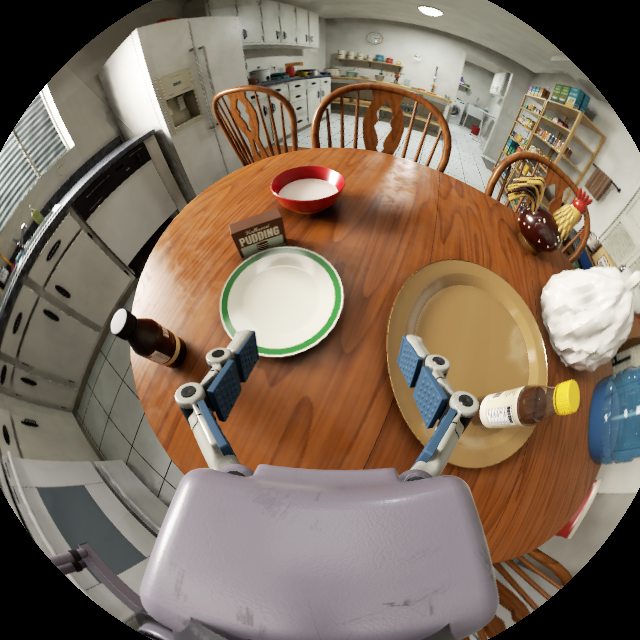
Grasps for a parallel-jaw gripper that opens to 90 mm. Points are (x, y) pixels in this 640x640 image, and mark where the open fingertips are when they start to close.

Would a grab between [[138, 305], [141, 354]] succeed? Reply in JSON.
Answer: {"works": true}

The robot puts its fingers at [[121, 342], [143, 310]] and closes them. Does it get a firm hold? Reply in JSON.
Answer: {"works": true}

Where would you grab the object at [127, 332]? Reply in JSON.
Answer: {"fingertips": [[128, 352], [146, 312]]}

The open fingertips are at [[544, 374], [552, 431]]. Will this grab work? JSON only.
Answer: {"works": true}

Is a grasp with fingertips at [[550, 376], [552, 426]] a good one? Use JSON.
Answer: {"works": true}

